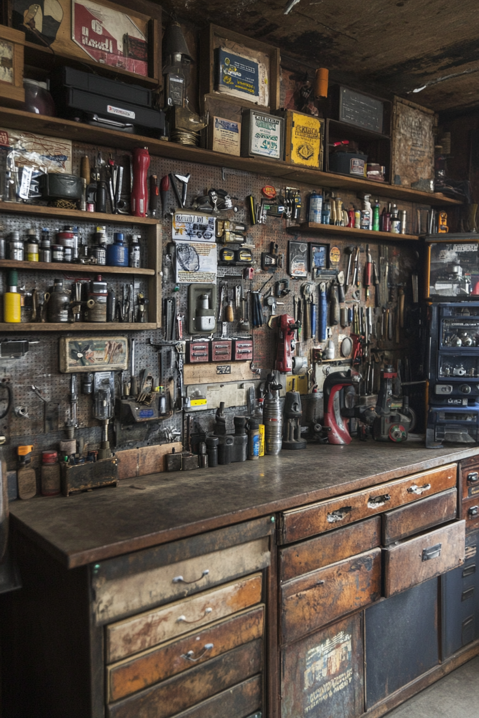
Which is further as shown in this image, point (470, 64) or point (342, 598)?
point (470, 64)

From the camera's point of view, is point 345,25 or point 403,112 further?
point 403,112

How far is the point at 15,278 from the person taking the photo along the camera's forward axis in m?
2.05

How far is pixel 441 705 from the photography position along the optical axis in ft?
8.13

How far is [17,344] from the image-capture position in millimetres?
2104

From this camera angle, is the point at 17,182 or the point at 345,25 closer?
the point at 17,182

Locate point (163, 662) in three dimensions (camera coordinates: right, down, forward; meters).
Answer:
(-0.23, 0.91, 1.64)

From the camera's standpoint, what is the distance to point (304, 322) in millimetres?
3082

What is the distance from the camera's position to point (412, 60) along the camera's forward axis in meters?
2.89

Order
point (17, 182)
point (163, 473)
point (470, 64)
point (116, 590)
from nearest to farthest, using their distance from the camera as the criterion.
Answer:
point (116, 590) < point (17, 182) < point (163, 473) < point (470, 64)

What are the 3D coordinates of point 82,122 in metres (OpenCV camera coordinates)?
(-0.60, -0.90, 2.08)

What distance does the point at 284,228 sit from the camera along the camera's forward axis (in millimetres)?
2957

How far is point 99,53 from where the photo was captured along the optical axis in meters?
2.12

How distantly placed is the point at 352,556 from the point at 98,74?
2181 millimetres

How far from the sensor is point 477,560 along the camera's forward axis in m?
2.86

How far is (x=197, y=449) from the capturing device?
263 centimetres

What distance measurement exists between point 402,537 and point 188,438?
41.8 inches

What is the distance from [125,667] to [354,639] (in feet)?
3.62

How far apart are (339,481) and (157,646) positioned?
0.93 metres

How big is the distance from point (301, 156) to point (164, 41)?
0.83 meters

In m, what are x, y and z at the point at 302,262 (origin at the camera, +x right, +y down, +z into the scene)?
(0.35, -0.54, 3.04)

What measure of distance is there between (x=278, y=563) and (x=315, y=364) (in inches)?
55.4

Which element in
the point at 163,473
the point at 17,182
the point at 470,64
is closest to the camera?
the point at 17,182
